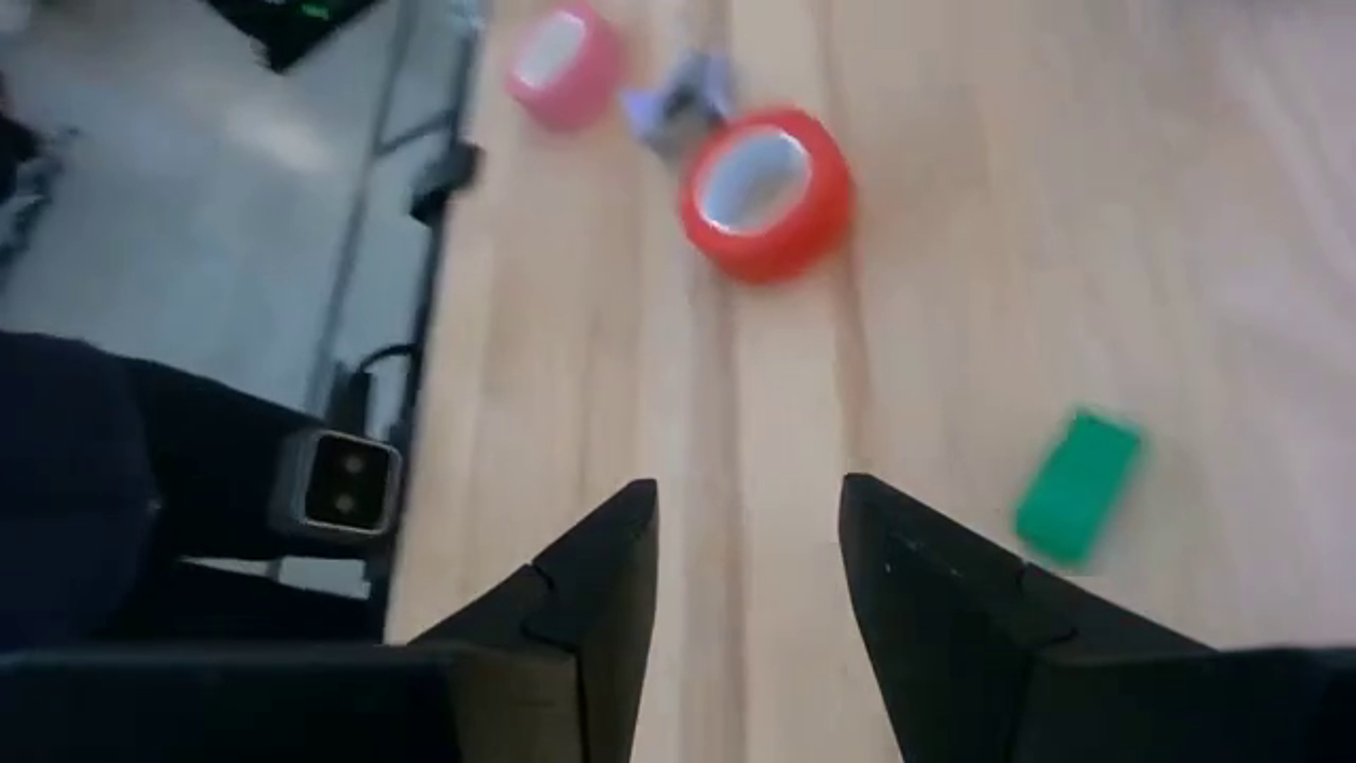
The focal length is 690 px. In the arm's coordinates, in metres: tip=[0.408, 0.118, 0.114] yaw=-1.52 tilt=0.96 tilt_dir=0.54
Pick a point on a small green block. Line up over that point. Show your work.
Small green block: pixel (1085, 473)
Going straight down, the gripper lands at: (939, 596)
Gap right in the image ~ 0.043 m
Gap up in the image ~ 0.023 m
Image right, in the arm's axes = (cos(yaw), sin(yaw)) = (cos(-1.52), sin(-1.52)) = (0.051, -0.999)
Image up, in the arm's axes = (-sin(yaw), cos(yaw)) = (0.999, 0.051)
Move = gap right * image right + gap up * image up = 0.043 * (0.051, -0.999) + 0.023 * (0.999, 0.051) = (0.025, -0.042) m
Goal = tip + move = (0.408, 0.118) + (0.025, -0.042) = (0.433, 0.076) m
Distance to move = sqrt(0.025**2 + (-0.042)**2) = 0.049 m
Already lined up (within 0.02 m)? 0.049 >= 0.02, so no
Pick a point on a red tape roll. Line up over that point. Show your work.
Red tape roll: pixel (770, 193)
Going straight down, the gripper lands at: (939, 596)
Gap right in the image ~ -0.032 m
Gap up in the image ~ 0.141 m
Image right, in the arm's axes = (cos(yaw), sin(yaw)) = (cos(-1.52), sin(-1.52)) = (0.051, -0.999)
Image up, in the arm's axes = (-sin(yaw), cos(yaw)) = (0.999, 0.051)
Move = gap right * image right + gap up * image up = -0.032 * (0.051, -0.999) + 0.141 * (0.999, 0.051) = (0.139, 0.039) m
Goal = tip + move = (0.408, 0.118) + (0.139, 0.039) = (0.547, 0.157) m
Distance to move = sqrt(0.139**2 + 0.039**2) = 0.144 m
Already lined up (within 0.02 m)? 0.144 >= 0.02, so no
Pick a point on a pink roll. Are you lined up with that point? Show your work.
Pink roll: pixel (566, 56)
Going straight down, the gripper lands at: (939, 596)
Gap right in the image ~ -0.130 m
Gap up in the image ~ 0.265 m
Image right, in the arm's axes = (cos(yaw), sin(yaw)) = (cos(-1.52), sin(-1.52)) = (0.051, -0.999)
Image up, in the arm's axes = (-sin(yaw), cos(yaw)) = (0.999, 0.051)
Move = gap right * image right + gap up * image up = -0.130 * (0.051, -0.999) + 0.265 * (0.999, 0.051) = (0.258, 0.143) m
Goal = tip + move = (0.408, 0.118) + (0.258, 0.143) = (0.666, 0.261) m
Distance to move = sqrt(0.258**2 + 0.143**2) = 0.295 m
Lined up (within 0.02 m)? 0.295 >= 0.02, so no
